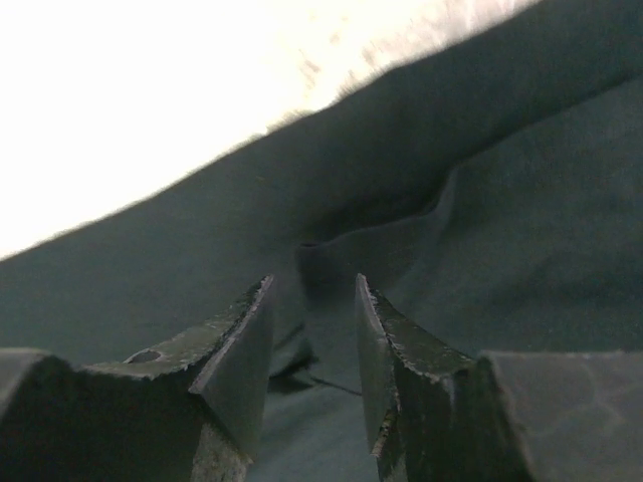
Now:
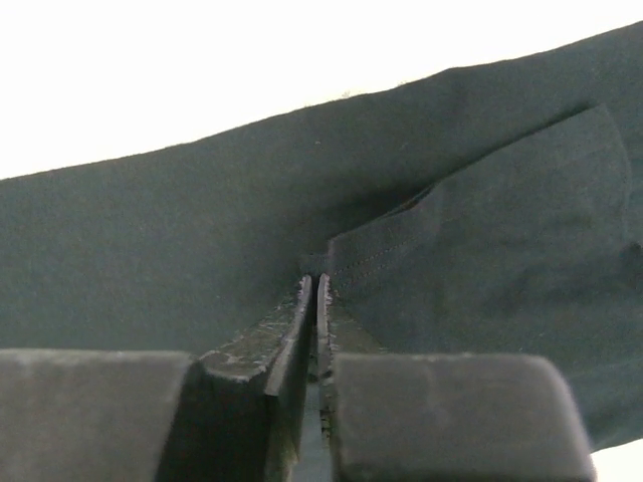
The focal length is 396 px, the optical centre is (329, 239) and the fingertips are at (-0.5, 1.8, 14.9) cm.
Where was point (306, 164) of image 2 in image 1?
[254, 200]
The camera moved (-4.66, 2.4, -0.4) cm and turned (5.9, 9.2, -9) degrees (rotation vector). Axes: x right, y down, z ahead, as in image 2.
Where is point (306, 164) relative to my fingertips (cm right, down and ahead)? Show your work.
In image 1: (254, 200)
Lens distortion: small
With the camera's turn undone = (254, 200) rotated by (-5.9, -9.2, 9) degrees = (191, 223)
Disparity in x = 191 − 306 = -115 px
Pixels from centre = 191 − 329 = -138 px
Depth = (focal length × move right − pixels from centre × move ahead) / disparity = (396 × (-4.66) − (-138) × (-0.4)) / (-115) = (-1845.36 − 55.2) / (-115) = -1900.56 / (-115) = 16.5 cm
Right of the camera = (x − centre x) × depth / focal length = (306 − 329) × 16.5 / 396 = -1.0 cm
Down from the camera = (y − centre y) × depth / focal length = (164 − 239) × 16.5 / 396 = -3.1 cm
Offset = (right, down, depth) − fingertips = (-1.0, -3.1, 16.5) − (-0.5, 1.8, 14.9) = (-0.5, -4.9, 1.6) cm
If I closed now, would that point be between the fingertips? no
